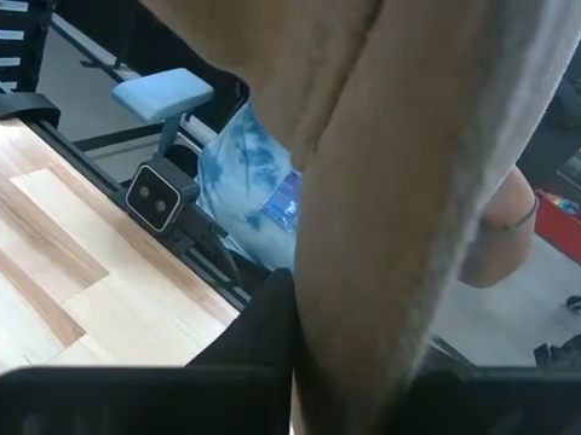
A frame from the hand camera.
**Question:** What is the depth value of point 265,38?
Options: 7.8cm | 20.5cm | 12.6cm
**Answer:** 7.8cm

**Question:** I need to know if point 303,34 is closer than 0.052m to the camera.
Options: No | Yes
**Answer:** No

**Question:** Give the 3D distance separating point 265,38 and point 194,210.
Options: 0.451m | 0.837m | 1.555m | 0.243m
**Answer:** 0.243m

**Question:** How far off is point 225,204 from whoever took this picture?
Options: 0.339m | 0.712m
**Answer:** 0.712m

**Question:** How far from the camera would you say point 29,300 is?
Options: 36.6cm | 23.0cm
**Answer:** 23.0cm

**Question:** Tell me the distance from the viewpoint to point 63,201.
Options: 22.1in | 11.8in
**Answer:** 11.8in

